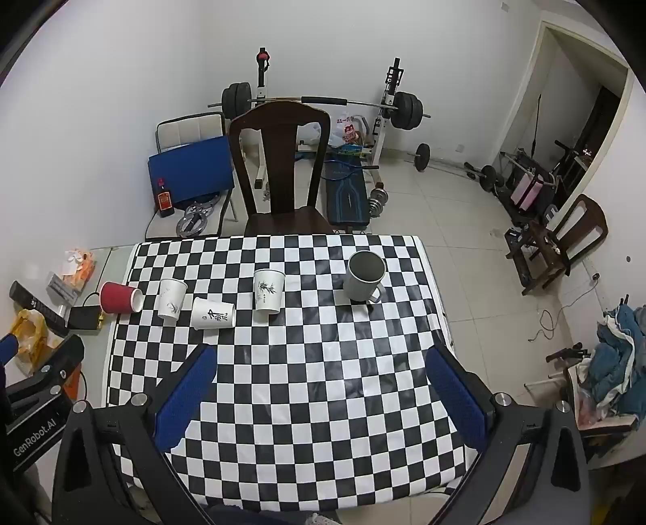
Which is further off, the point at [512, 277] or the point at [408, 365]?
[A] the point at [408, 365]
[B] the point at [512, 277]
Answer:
[B] the point at [512, 277]
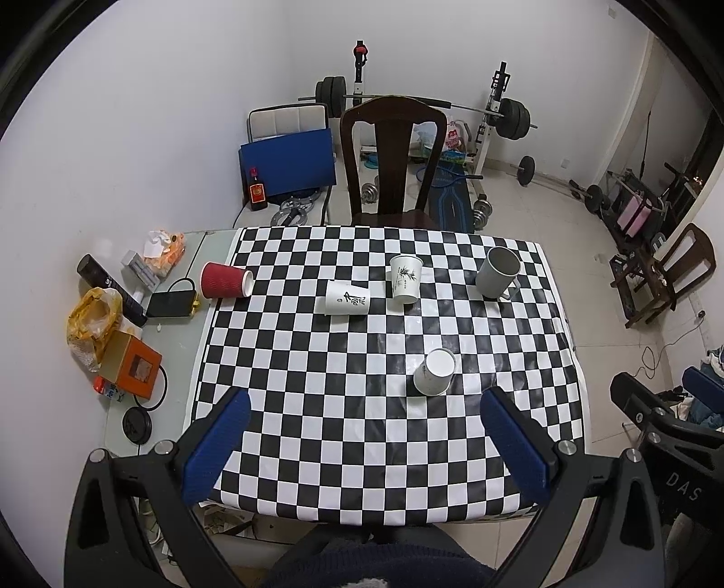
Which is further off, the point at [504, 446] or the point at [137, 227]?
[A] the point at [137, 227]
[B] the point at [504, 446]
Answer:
[A] the point at [137, 227]
